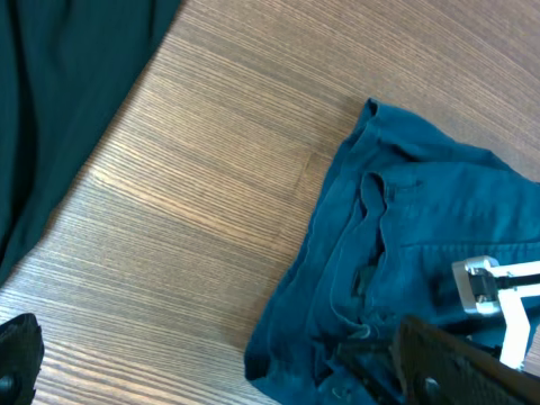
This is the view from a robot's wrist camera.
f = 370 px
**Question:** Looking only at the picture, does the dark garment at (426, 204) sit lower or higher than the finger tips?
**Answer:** Higher.

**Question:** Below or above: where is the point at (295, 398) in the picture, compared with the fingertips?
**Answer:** Below.

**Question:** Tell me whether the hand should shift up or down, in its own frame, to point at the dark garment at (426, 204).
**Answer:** Down.

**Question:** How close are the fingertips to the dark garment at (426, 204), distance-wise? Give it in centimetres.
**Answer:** 28.3 cm.

